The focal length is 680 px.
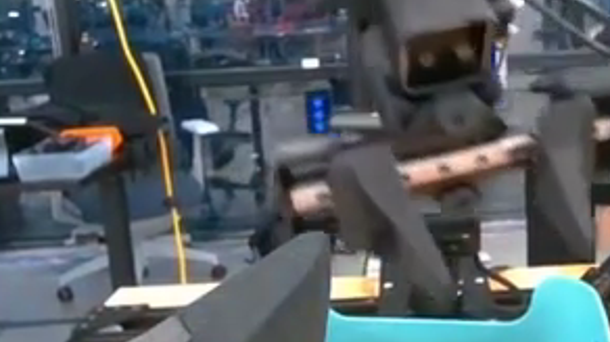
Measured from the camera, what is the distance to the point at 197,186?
3598mm

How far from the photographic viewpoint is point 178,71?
3.60 metres

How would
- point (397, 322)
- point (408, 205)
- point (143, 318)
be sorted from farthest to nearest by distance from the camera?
point (143, 318) > point (397, 322) > point (408, 205)

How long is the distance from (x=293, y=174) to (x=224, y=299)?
257 mm

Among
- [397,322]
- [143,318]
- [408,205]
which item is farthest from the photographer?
[143,318]

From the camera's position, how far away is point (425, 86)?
0.34m

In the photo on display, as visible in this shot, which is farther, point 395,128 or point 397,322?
point 397,322

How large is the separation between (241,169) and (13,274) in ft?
3.90

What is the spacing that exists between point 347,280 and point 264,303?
0.79 m

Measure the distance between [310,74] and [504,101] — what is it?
321.3 centimetres

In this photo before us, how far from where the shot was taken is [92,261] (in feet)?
11.28

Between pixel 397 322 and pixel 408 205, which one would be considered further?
pixel 397 322

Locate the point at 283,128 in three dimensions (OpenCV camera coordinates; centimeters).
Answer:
(-9.9, -22.6, 358.3)

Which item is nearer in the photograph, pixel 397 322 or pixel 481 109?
pixel 481 109

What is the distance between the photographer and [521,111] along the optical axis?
349mm

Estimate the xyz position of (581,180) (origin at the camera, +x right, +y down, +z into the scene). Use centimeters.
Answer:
(13.4, 0.5, 31.1)

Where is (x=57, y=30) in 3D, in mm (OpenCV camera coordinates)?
(-1188, -695, 3502)

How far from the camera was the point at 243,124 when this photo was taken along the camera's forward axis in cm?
359.9

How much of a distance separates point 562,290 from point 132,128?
2.10 meters

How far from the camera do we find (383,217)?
31.8 cm

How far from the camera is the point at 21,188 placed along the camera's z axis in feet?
6.55

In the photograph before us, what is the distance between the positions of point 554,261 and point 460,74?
82.1cm

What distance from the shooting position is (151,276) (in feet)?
9.79
